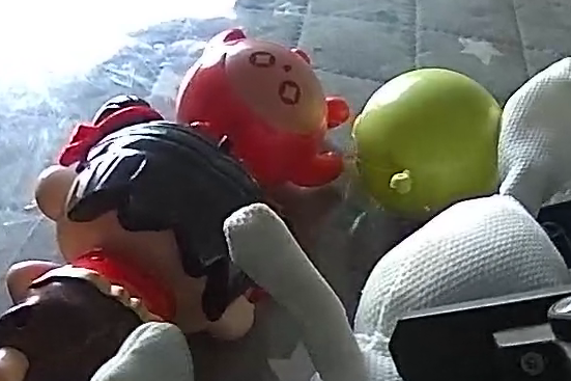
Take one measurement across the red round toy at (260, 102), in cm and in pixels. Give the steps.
Real size ≈ 6.0 cm
Endpoints: (200, 56), (343, 166)
Apparent size = √((343 - 200)² + (166 - 56)²) = 180 px
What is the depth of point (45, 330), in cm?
15.8
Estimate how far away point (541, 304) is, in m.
0.139
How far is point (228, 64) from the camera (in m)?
0.227
